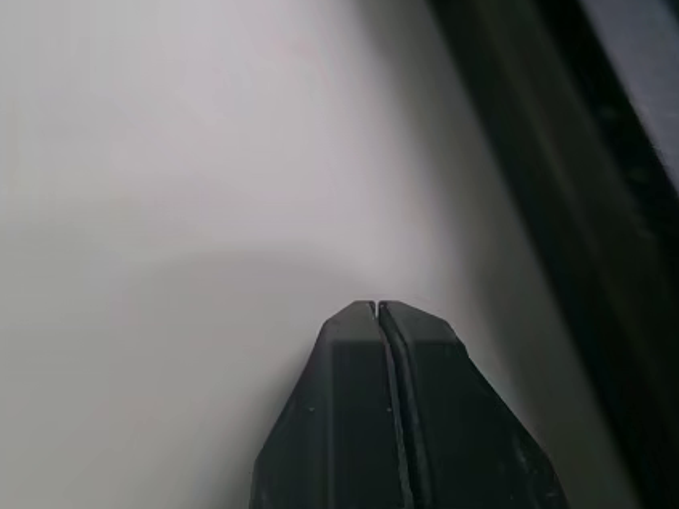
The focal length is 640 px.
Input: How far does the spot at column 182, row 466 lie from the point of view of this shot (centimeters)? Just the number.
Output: 8.7
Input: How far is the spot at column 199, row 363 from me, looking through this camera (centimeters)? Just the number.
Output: 9.3
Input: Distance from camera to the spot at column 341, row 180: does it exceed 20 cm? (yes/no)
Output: No
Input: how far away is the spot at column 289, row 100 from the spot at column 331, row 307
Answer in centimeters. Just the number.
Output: 3.7
